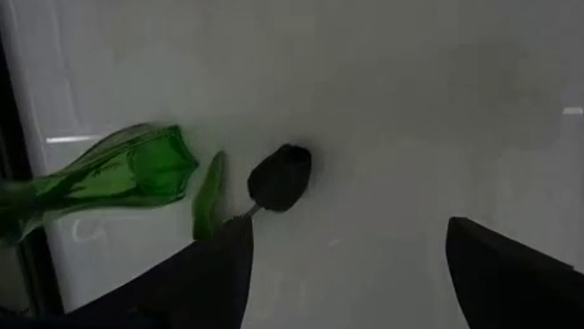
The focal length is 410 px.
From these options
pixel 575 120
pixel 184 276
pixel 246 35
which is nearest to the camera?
pixel 184 276

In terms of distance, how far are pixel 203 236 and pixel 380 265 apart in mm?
131

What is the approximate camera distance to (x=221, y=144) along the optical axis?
0.997 feet

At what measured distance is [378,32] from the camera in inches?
9.57

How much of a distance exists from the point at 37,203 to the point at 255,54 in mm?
153

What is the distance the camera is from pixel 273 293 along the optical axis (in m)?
0.320

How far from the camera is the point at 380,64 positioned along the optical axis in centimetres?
24.7

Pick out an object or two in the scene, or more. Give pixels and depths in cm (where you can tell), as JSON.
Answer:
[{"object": "green leaf", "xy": [209, 195], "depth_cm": 30.4}, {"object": "clear green vase", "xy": [98, 184]}]

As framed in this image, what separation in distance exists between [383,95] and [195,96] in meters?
0.135

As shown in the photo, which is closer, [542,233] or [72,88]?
[542,233]

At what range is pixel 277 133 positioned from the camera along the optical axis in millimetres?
285

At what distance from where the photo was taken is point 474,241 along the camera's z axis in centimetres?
8.8

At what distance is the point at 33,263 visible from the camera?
1.254 feet

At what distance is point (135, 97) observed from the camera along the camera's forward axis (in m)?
0.324

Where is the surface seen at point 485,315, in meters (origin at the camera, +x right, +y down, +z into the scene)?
(0.041, 0.032, 0.085)

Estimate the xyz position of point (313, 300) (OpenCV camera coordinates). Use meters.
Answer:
(0.016, 0.102, 0.308)

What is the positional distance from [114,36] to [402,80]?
0.715ft

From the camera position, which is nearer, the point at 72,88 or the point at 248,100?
the point at 248,100
